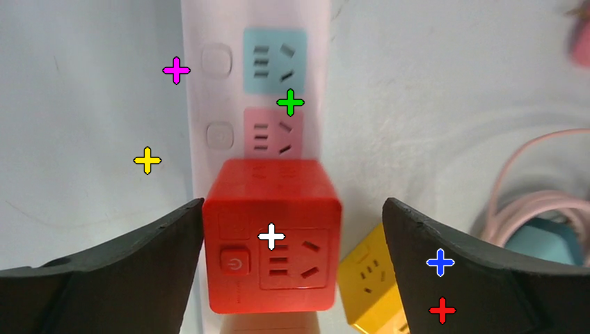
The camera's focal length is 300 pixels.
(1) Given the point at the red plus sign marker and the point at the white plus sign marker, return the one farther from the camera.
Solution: the point at the white plus sign marker
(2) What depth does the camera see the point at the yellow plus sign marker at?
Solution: roughly 20.8 centimeters
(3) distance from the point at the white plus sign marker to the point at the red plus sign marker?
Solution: roughly 6.3 centimeters
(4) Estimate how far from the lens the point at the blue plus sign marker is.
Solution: roughly 8.8 centimeters
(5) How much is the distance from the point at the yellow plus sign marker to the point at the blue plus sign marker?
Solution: roughly 19.3 centimeters
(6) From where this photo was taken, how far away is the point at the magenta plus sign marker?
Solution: roughly 19.1 centimeters
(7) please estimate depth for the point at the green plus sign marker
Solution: roughly 16.9 centimeters
